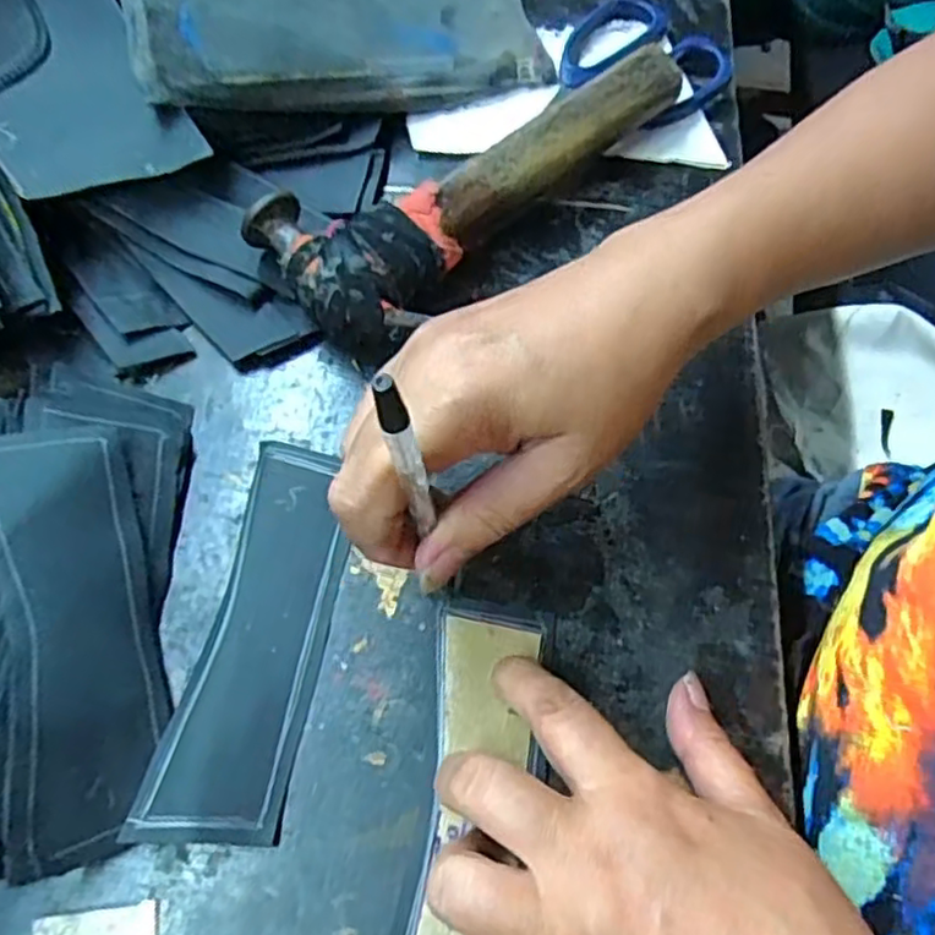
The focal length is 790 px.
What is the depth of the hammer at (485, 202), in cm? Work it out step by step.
Edge pixels: (328, 337), (660, 45)
Physical size parallel to the image plane ≈ 21.4 cm
Size in pixels = √((660 − 328)² + (337 − 45)²) = 442 px
Depth = focal length × physical size ÷ size in pixels = 790 × 21.4 ÷ 442 = 38.2 cm
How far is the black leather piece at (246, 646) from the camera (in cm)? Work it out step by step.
Edge pixels: (330, 456), (191, 842)
Physical size parallel to the image plane ≈ 15.7 cm
Size in pixels = √((330 − 191)² + (842 − 456)²) = 410 px
Depth = focal length × physical size ÷ size in pixels = 790 × 15.7 ÷ 410 = 30.3 cm
